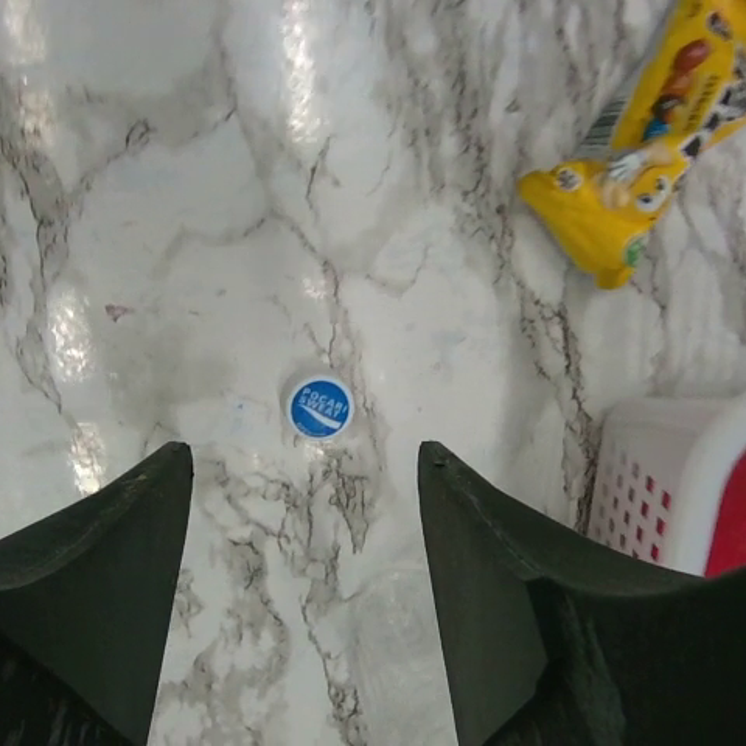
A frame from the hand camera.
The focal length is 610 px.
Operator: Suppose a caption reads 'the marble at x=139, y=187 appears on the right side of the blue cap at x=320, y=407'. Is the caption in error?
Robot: yes
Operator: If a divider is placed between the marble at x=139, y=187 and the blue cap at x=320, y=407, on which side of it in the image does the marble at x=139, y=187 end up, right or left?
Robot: left
